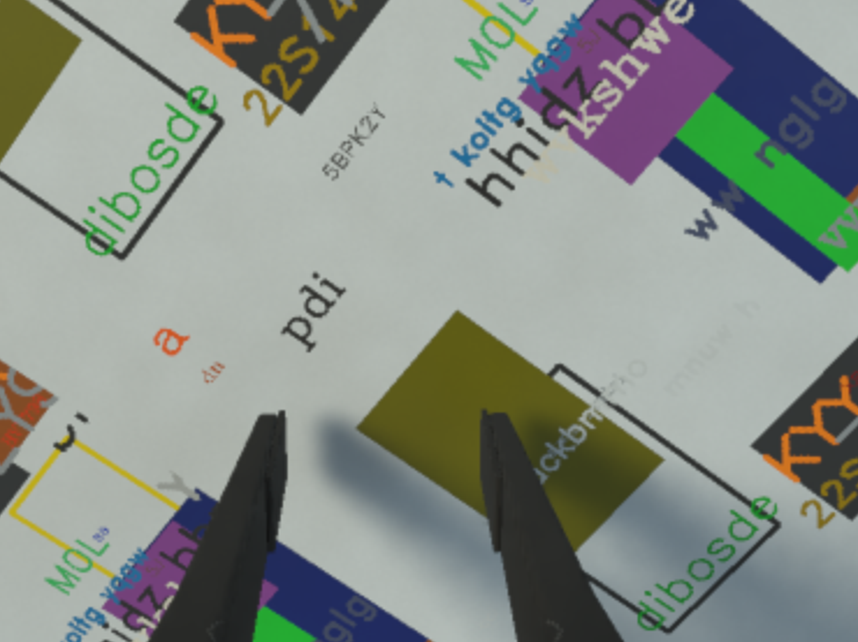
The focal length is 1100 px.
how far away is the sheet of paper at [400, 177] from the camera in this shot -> About 15.3 centimetres.
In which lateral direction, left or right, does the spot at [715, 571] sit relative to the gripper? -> Right.
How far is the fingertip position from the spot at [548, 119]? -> About 5.1 centimetres.
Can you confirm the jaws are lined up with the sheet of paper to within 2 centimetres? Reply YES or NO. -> NO.
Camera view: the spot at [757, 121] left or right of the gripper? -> Right.
